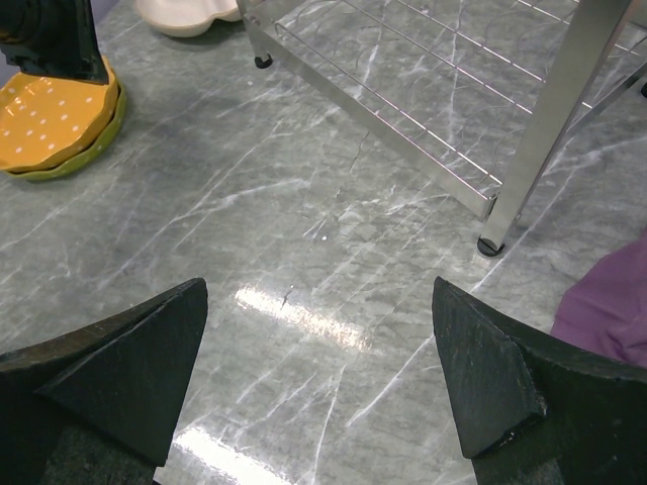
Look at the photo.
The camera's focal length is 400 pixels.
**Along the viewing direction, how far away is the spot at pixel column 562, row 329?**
~32.1 cm

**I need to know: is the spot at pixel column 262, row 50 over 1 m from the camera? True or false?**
false

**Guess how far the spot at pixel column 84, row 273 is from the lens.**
~43.1 cm

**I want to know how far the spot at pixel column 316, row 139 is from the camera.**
~46.2 cm

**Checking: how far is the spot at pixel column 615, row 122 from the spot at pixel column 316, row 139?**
~31.8 cm

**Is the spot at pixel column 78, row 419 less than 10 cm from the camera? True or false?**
true

